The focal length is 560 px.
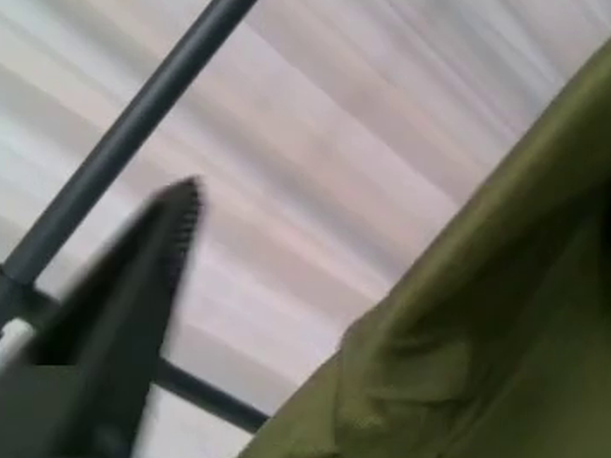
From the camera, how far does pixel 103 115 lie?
97.4 cm

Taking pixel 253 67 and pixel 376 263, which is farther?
pixel 376 263

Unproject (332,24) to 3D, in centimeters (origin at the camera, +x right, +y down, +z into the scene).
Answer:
(5.4, -39.1, 105.1)

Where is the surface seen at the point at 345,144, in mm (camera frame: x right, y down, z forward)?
(86, -171, 1125)

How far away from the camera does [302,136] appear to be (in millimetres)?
1095

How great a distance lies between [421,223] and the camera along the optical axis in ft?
4.02

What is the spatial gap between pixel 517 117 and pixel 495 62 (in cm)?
13.8

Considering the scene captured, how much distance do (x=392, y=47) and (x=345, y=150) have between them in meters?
0.23

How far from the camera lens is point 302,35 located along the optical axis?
1.04 metres

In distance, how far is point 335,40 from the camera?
105.9cm

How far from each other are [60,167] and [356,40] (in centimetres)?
58.1

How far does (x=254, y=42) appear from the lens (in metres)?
1.02

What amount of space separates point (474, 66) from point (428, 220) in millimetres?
350

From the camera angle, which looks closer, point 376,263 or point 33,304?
point 33,304

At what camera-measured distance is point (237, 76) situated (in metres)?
1.03

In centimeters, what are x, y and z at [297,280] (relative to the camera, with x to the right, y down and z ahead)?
(-1.1, 10.7, 118.2)

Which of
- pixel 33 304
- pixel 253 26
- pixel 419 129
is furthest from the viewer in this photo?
pixel 419 129

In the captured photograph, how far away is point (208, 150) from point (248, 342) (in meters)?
0.41

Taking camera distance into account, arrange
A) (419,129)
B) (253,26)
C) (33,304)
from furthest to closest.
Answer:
(419,129) → (253,26) → (33,304)

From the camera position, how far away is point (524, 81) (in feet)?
3.93

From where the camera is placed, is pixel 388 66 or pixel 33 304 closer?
pixel 33 304

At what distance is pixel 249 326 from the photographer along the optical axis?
117.8cm

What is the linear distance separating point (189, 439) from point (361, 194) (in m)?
0.60
